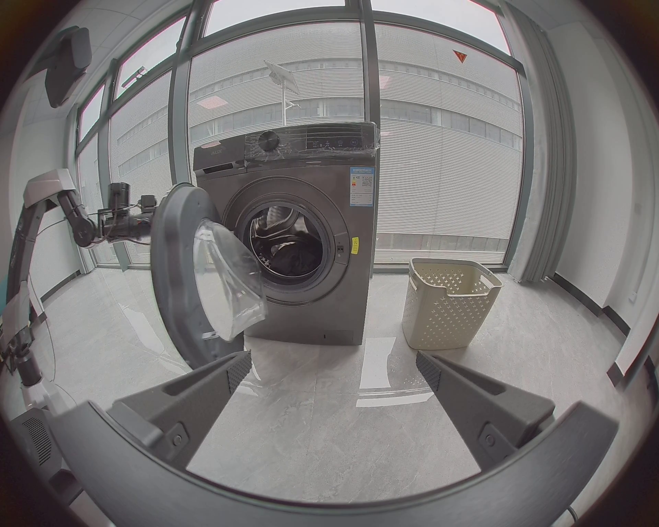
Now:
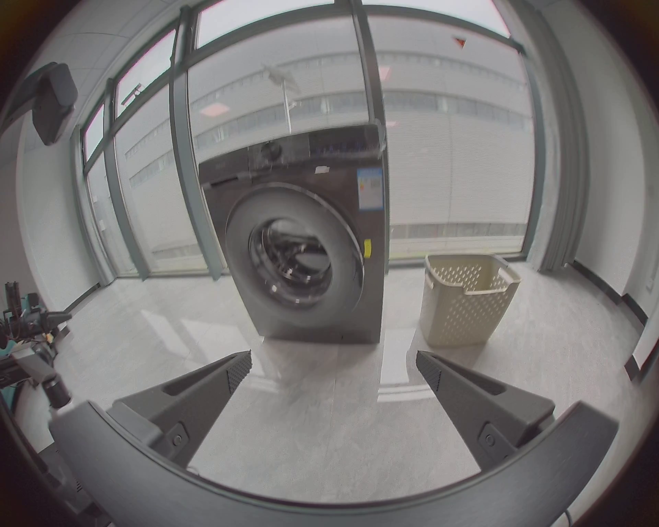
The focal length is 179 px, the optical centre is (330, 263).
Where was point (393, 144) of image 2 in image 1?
[385, 154]
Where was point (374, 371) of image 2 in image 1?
[355, 373]
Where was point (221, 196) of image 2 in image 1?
[213, 183]
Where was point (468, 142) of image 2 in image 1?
[457, 156]
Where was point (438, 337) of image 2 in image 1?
[420, 339]
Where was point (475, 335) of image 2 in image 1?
[457, 339]
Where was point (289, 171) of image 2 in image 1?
[284, 163]
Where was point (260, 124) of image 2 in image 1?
[257, 121]
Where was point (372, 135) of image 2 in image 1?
[368, 135]
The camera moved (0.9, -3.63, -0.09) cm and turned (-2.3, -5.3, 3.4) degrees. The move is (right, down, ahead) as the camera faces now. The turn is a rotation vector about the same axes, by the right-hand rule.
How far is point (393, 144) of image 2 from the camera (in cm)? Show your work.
Match in image 1: (385, 154)
Lens distortion: too large to triangulate
Estimated depth ≈ 96.4 cm
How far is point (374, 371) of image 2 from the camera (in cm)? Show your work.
Match in image 1: (355, 373)
Lens distortion: too large to triangulate
Estimated depth ≈ 63.3 cm
